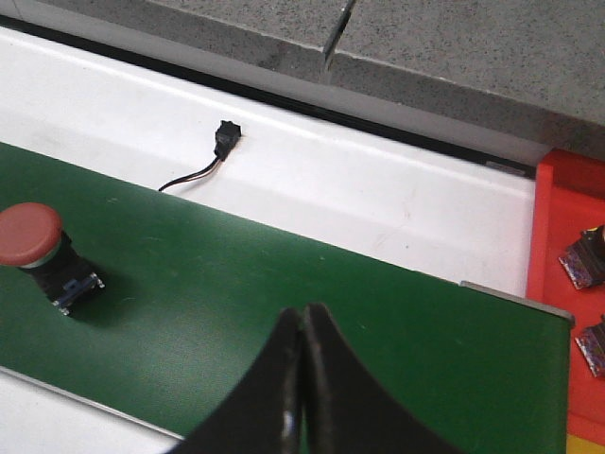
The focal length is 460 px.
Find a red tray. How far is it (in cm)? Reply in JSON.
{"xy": [570, 180], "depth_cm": 43.5}
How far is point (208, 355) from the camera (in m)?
0.288
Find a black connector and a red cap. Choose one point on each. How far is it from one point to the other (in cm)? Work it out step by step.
Black connector: pixel (228, 134), depth ≈ 45.2 cm
Red cap: pixel (30, 226), depth ≈ 23.7 cm
Gap in the image plane ≈ 10.6 cm
Depth gap = 45.2 - 23.7 = 21.5 cm
Straight-line distance = sqrt(gap in the image plane^2 + depth gap^2) = sqrt(10.6^2 + 21.5^2) = 24.0 cm
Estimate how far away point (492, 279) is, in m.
0.396
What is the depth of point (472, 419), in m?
0.275
